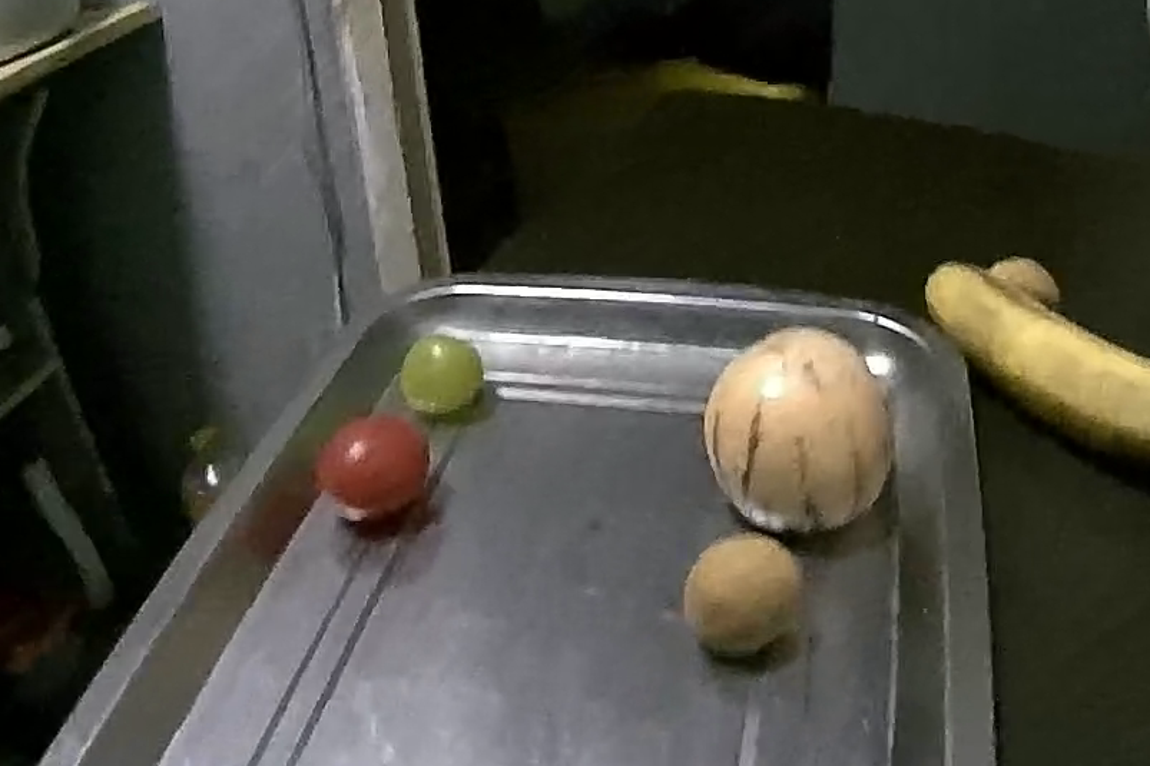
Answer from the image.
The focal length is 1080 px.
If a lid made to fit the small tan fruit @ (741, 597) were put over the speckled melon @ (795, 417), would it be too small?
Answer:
yes
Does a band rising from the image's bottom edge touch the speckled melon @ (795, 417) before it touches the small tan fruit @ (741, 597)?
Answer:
no
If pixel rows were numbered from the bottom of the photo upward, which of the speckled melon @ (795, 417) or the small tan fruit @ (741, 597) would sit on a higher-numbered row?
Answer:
the speckled melon
